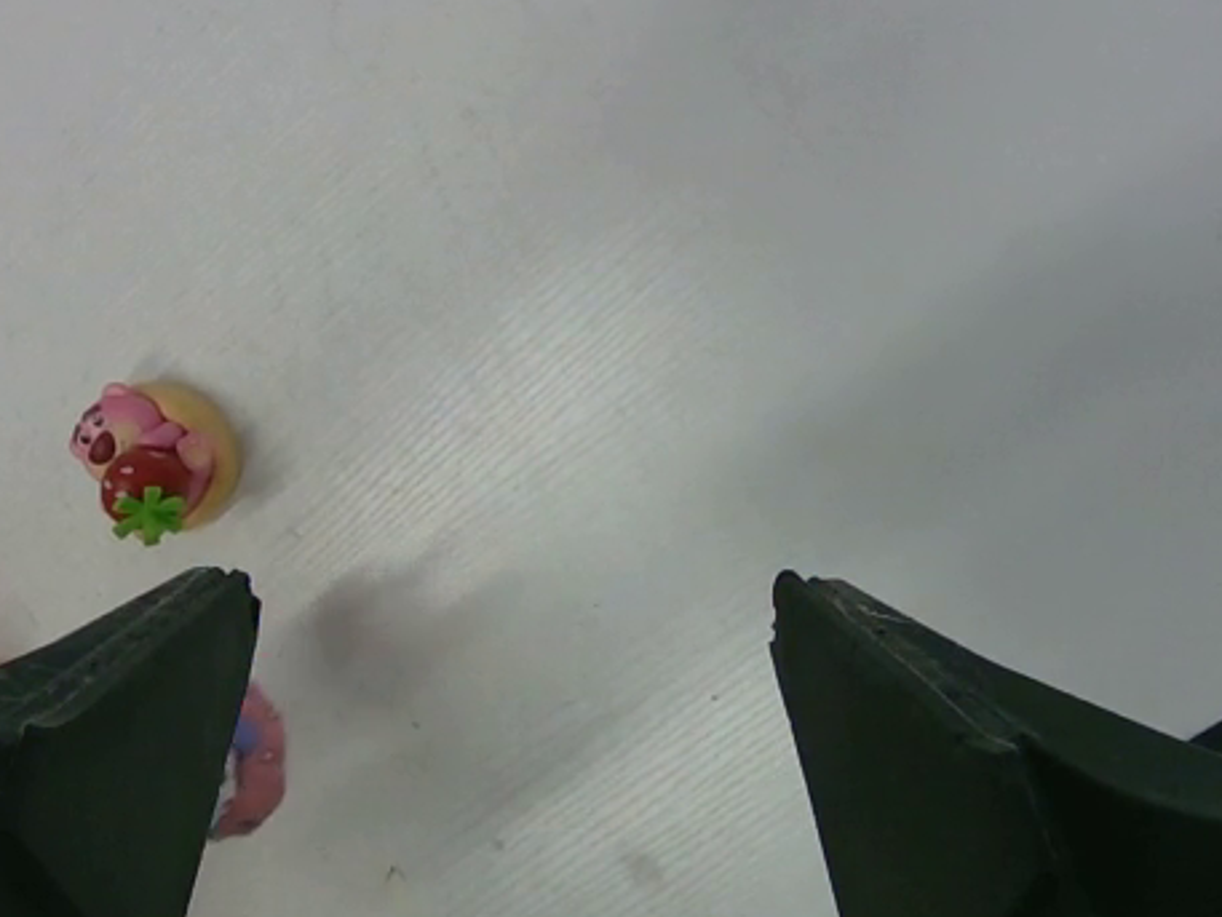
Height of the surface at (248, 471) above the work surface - 0 mm
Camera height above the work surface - 373 mm
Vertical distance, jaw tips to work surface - 232 mm
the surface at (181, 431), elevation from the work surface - 23 mm
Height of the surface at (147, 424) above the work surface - 29 mm
